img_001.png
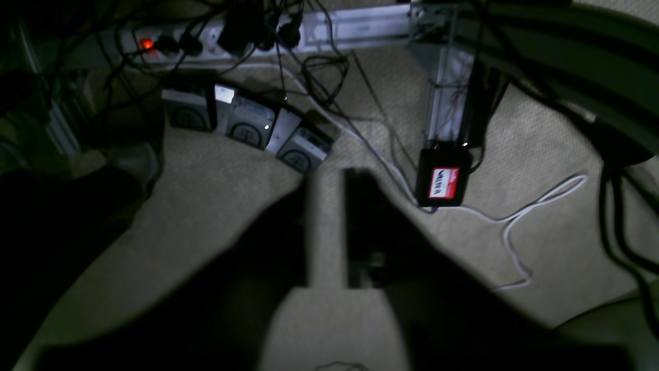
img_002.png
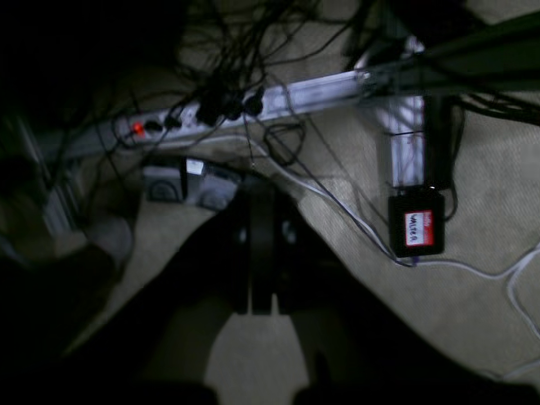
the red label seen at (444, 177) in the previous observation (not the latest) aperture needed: 5.7cm
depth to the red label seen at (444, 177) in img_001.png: 58.5cm
